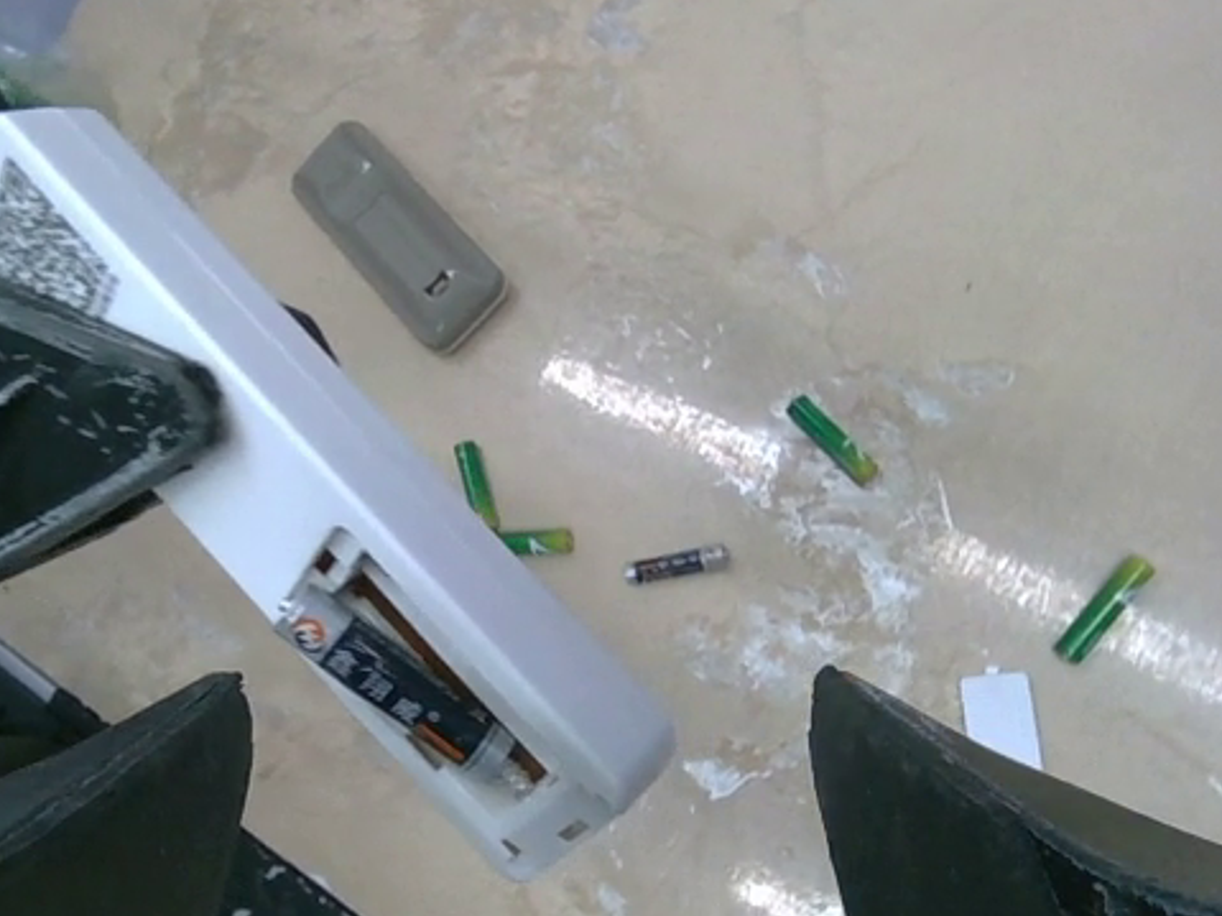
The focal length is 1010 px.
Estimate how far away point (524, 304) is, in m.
0.464
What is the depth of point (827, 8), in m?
0.426
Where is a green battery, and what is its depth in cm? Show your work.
Pixel: (1131, 577)
Edges: (1065, 656), (1144, 559)
Apparent size = √((1144 - 1065)² + (656 - 559)²) = 125 px
True size ≈ 4.4 cm
Distance from the camera = focal length × true size / apparent size = 1010 × 4.4 / 125 = 35.6 cm
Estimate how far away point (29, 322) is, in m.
0.158
